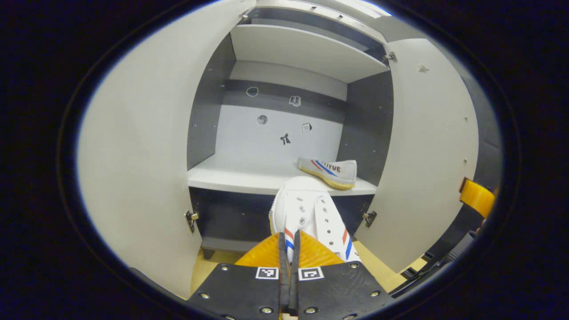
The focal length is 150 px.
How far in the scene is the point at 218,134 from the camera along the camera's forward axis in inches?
10.96

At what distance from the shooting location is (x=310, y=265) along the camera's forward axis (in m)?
0.072

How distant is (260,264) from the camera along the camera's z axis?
7.2cm

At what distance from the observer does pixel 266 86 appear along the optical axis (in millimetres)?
267
